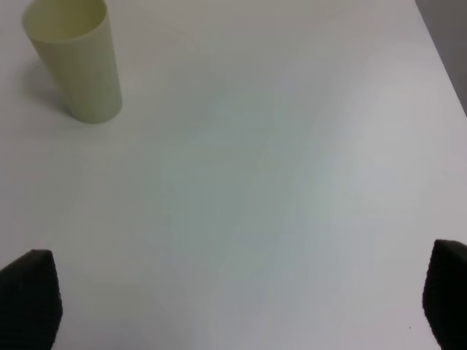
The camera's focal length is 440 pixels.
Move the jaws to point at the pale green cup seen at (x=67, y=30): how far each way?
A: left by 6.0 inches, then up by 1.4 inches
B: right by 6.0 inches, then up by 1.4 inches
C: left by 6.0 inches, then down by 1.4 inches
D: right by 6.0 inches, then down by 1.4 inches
A
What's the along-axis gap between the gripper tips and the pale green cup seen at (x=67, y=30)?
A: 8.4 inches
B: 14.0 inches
B
